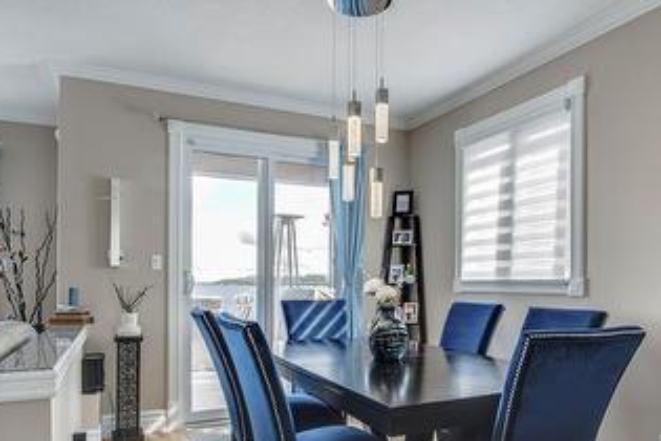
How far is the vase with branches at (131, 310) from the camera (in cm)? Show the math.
Endpoints: (131, 287), (131, 337)
Actual size ≈ 35.3 cm
Apparent size = 337 − 287 = 50 px
Focal length ≈ 520 px
Depth = focal length × actual size ÷ apparent size = 520 × 35.3 ÷ 50 = 367.1 cm
